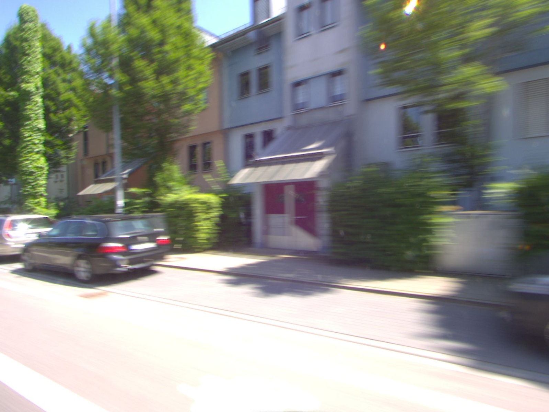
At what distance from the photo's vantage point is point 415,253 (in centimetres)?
707

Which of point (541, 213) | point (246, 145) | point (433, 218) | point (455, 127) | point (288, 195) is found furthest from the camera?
point (246, 145)

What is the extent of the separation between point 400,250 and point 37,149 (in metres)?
19.5

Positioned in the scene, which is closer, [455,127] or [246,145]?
[455,127]

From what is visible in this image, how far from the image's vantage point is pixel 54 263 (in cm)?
862

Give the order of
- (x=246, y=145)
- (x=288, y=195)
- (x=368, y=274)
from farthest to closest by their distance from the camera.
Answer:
1. (x=246, y=145)
2. (x=288, y=195)
3. (x=368, y=274)

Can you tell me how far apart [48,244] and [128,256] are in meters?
2.58

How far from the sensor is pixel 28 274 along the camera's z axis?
30.6 feet

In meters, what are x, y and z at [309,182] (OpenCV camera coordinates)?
(1.12, -0.70, 10.56)

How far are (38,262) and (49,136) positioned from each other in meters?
12.9

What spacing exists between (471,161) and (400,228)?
2271 millimetres

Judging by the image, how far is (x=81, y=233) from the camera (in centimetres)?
817

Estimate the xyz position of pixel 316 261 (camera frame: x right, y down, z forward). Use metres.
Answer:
(1.14, 1.45, 9.03)

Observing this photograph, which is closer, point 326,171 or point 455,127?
point 455,127

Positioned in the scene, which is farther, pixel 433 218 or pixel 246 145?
pixel 246 145

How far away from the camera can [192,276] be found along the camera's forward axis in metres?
8.12

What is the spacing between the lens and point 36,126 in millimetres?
18538

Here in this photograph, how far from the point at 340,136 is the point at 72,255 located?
803 cm

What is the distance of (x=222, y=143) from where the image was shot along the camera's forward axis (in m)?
17.2

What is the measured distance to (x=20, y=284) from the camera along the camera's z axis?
26.5 ft

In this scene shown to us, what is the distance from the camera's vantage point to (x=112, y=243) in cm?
765

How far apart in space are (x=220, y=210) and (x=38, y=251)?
6.53 m

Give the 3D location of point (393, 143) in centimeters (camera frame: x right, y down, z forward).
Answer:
(418, -211, 1169)
